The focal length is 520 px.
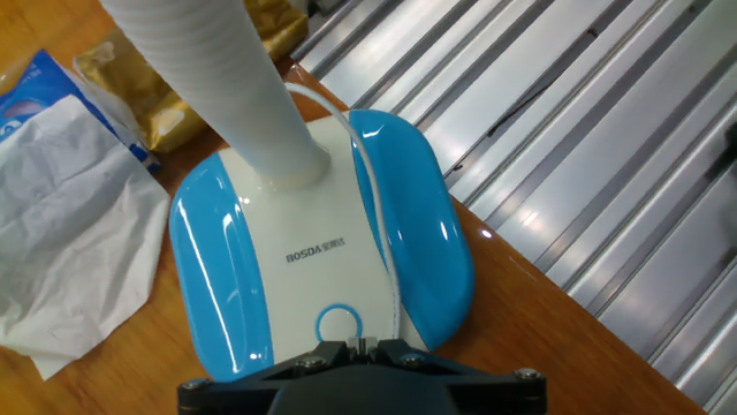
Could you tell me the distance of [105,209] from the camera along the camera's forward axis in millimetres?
327

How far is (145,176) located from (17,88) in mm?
99

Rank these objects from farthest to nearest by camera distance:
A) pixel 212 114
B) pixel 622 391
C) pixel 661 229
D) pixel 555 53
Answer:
pixel 555 53
pixel 661 229
pixel 622 391
pixel 212 114

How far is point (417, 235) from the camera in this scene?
0.303 meters

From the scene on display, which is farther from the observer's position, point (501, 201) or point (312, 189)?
point (501, 201)

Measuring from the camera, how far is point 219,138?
0.353 meters

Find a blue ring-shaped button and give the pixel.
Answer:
(335, 325)

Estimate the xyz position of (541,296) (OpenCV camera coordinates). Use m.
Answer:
(0.104, 0.057, 0.319)

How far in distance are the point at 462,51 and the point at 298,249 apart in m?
0.180

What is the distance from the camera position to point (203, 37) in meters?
0.162

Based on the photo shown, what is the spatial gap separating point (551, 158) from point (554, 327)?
0.108 meters

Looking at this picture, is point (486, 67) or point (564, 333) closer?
point (564, 333)

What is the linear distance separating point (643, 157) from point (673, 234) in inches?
2.05

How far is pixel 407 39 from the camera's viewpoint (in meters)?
0.366

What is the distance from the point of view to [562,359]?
31.0 cm

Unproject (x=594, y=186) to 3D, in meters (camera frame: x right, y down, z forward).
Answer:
(0.143, -0.011, 0.335)

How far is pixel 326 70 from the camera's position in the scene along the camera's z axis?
364 millimetres

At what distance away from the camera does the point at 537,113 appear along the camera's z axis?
34.9cm
